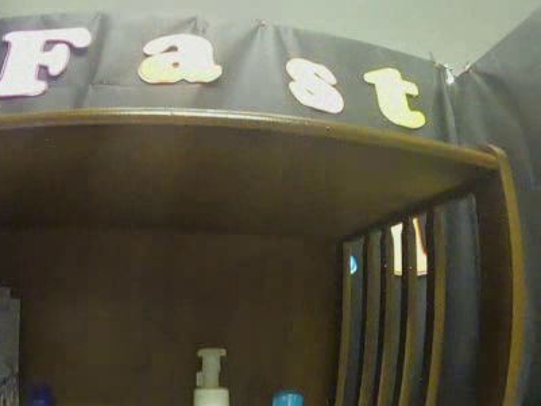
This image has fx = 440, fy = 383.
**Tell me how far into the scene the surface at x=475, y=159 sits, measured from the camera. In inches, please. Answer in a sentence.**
Along the camera's viewing axis, the surface at x=475, y=159 is 12.3 in out.

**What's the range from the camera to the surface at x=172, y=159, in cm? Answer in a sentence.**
The distance from the camera to the surface at x=172, y=159 is 33.6 cm.

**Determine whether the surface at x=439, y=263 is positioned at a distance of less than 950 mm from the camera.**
yep

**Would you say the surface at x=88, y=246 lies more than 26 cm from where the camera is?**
yep

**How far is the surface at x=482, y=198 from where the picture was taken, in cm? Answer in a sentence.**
The range from the camera to the surface at x=482, y=198 is 33.0 cm.

